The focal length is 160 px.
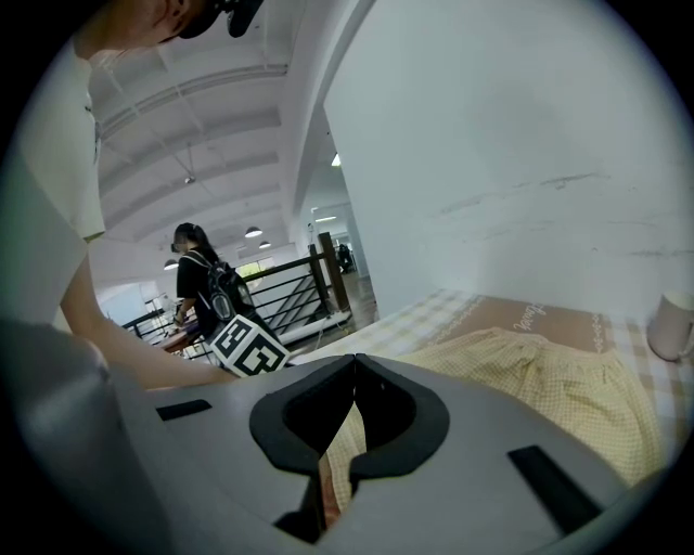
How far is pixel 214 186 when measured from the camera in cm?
314.0

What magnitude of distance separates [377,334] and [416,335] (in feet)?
0.35

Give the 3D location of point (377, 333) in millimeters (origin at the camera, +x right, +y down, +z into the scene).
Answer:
(65, 159, 435)

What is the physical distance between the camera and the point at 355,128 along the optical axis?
0.72 metres

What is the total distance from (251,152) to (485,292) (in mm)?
4539

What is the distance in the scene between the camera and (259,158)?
3097 mm

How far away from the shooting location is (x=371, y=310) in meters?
2.59

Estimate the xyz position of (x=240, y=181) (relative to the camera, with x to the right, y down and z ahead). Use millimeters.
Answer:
(-3041, -2511, 3491)

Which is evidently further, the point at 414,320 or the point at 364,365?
the point at 414,320

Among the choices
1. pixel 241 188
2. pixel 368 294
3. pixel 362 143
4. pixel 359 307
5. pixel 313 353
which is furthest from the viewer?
pixel 241 188

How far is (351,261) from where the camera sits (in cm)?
517.2

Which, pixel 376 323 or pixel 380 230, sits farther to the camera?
pixel 380 230

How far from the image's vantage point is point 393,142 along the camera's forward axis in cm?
55.0

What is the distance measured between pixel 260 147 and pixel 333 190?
2.10 metres

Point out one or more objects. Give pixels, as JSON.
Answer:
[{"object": "pants", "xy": [542, 379]}]

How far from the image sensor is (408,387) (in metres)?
0.06

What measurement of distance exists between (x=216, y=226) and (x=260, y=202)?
178.7cm

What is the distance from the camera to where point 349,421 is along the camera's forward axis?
201mm
